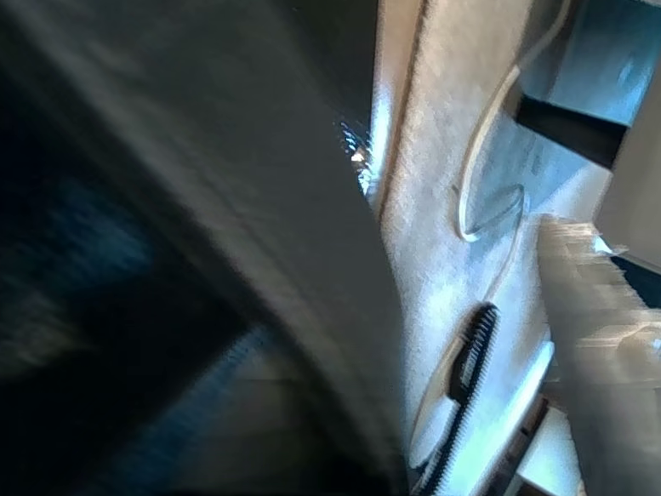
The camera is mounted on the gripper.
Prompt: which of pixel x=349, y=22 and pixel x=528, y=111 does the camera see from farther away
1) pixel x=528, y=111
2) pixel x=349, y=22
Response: 1) pixel x=528, y=111

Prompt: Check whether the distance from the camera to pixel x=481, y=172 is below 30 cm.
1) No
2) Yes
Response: 1) No

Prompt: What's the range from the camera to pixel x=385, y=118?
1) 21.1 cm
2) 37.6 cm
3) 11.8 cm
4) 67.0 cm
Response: 2) 37.6 cm

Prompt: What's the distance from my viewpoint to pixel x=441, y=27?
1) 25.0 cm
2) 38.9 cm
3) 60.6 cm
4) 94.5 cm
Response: 2) 38.9 cm

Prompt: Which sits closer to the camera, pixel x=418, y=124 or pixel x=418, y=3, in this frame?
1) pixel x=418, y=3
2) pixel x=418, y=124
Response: 1) pixel x=418, y=3

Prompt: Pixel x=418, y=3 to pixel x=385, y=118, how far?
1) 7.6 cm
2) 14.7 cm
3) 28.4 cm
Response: 1) 7.6 cm

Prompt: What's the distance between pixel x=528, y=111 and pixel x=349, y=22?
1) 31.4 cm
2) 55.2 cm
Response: 1) 31.4 cm

